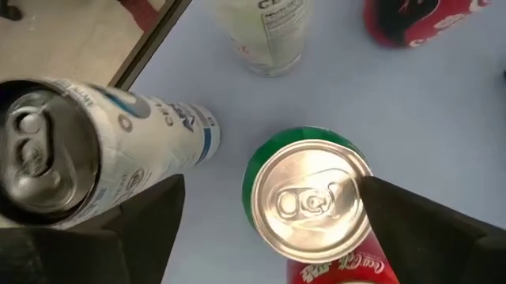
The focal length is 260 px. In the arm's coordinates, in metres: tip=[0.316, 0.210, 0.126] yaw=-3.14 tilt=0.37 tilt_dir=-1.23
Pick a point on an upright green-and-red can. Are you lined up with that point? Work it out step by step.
Upright green-and-red can: pixel (312, 200)
Where the gripper would land: (281, 185)
Error right in the picture ~ 0.014 m
Error up in the picture ~ -0.006 m
Picture right, in the arm's axes = (cos(yaw), sin(yaw)) = (cos(-3.14), sin(-3.14)) = (-1.000, -0.002)
Picture up, in the arm's axes = (-sin(yaw), cos(yaw)) = (0.002, -1.000)
Move = error right * picture right + error up * picture up = 0.014 * (-1.000, -0.002) + (-0.006) * (0.002, -1.000) = (-0.014, 0.006) m
Target = tip + move = (0.316, 0.210) + (-0.014, 0.006) = (0.302, 0.216) m
Distance to move = sqrt((-0.014)**2 + 0.006**2) = 0.015 m
Lined up (within 0.02 m)? 0.015 < 0.02, so yes
